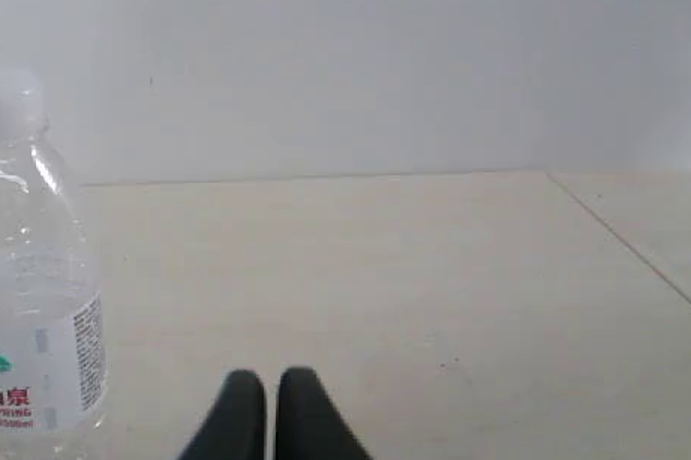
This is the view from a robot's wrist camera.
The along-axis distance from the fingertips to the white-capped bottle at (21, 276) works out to 16.2 centimeters.
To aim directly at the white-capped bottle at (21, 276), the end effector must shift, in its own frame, down.
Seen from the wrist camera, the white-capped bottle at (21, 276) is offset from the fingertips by 9.7 centimeters left.
